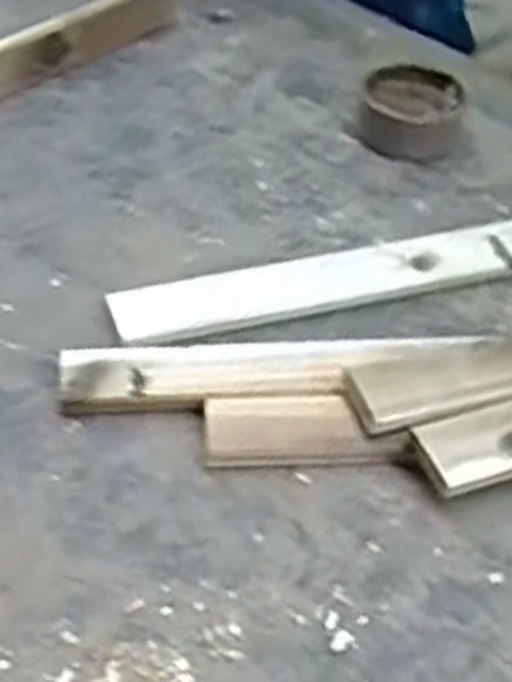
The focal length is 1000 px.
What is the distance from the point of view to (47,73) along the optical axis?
91.5 cm

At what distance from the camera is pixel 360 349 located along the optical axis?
0.71 m

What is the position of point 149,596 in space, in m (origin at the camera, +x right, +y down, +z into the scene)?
(-0.063, 0.151, 0.581)

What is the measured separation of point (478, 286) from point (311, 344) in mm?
150

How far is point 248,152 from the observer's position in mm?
875

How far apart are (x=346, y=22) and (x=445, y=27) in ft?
0.82

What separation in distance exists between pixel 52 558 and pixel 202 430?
0.428 feet

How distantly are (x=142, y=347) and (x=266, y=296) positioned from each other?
0.10 m

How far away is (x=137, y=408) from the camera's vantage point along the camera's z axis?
66.8 centimetres

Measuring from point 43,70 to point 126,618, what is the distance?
0.55 meters

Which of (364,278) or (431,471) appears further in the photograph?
(364,278)

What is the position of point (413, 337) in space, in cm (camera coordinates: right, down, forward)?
(11.1, -0.2, 71.9)

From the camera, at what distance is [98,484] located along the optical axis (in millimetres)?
633

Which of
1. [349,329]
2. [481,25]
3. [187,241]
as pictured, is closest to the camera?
[349,329]

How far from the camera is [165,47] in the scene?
98.2cm

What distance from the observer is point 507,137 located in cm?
89.4

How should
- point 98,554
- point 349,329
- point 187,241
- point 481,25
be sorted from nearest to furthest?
1. point 98,554
2. point 349,329
3. point 187,241
4. point 481,25

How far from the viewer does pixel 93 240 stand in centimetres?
82.2

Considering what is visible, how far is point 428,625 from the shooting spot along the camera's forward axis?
58.2 cm

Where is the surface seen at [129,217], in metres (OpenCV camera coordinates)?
(-0.107, -0.104, 0.839)

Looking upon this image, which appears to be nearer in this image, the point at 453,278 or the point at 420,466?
the point at 420,466

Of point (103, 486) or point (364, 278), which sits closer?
point (103, 486)

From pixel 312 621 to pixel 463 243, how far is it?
34.8 centimetres
